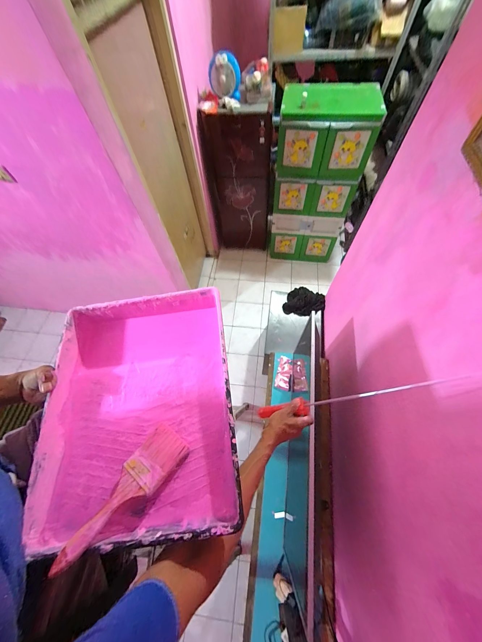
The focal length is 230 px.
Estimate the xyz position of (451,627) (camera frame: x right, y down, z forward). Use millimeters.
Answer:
(455, 662, 499)

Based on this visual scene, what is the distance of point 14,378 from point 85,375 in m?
0.10

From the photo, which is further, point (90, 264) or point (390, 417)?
point (90, 264)

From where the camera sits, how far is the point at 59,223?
1364 mm

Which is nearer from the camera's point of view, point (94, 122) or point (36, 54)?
point (36, 54)

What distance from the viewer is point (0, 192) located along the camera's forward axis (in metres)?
1.21

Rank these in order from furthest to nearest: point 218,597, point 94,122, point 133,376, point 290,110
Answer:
point 290,110
point 218,597
point 94,122
point 133,376

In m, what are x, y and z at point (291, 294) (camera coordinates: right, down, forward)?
(0.415, -0.216, 1.900)

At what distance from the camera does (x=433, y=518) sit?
1.992ft

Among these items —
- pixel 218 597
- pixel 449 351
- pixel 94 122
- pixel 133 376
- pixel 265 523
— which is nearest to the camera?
pixel 133 376

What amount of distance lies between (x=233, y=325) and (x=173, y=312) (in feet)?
7.33

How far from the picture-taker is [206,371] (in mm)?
403

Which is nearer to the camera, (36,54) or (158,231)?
(36,54)

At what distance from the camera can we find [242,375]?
238.2 centimetres

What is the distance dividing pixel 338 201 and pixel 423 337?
2.09 metres

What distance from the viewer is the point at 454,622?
0.49m

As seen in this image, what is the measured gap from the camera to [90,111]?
83.0 centimetres

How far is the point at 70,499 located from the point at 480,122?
1070 mm

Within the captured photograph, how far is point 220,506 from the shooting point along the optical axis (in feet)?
1.01

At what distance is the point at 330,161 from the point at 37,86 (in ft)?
6.58

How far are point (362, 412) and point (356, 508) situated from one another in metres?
0.41

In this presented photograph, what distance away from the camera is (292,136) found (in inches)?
75.14

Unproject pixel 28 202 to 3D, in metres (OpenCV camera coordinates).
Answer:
(-1.157, -0.642, 1.256)
